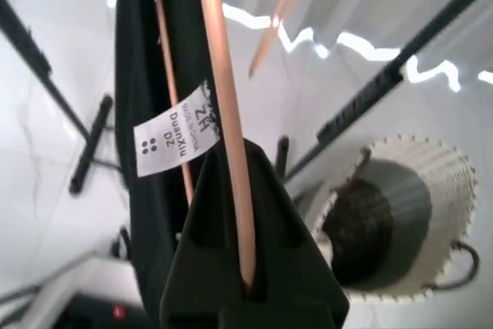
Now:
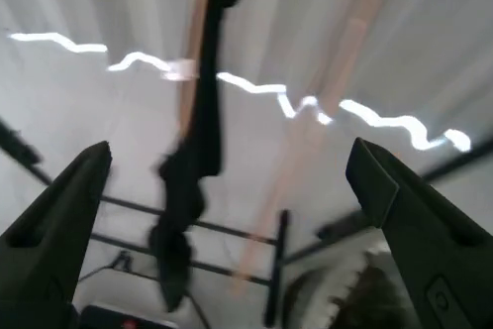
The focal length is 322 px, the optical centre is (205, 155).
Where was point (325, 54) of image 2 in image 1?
out of view
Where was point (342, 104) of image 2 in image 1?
[339, 37]
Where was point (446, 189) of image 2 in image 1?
[436, 118]
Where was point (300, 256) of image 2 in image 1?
[300, 167]
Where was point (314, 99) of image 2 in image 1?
[311, 32]
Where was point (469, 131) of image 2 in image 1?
[461, 60]
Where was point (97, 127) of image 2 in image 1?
[98, 61]
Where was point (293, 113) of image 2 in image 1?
[291, 48]
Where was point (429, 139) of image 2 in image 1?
[421, 71]
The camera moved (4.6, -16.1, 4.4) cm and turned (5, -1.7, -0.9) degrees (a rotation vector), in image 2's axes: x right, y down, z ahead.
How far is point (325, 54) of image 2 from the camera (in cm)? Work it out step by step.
Same point in image 1: out of view, so can't triangulate
Estimated depth ≈ 112.0 cm
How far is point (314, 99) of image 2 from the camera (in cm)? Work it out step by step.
Same point in image 1: (311, 32)
Lens distortion: small
Corrected for the turn = (311, 32) rotated by (-5, 1.7, 0.9) degrees = (320, 64)
Shift in y = 64 − 99 = -35 px
Pixels from centre = 64 − 155 = -91 px
Depth = (focal length × move down − pixels from centre × move ahead) / shift = (322 × (-16.1) − (-91) × 4.4) / (-35) = (-5184.2 − (-400.4)) / (-35) = -4783.8 / (-35) = 136.7 cm
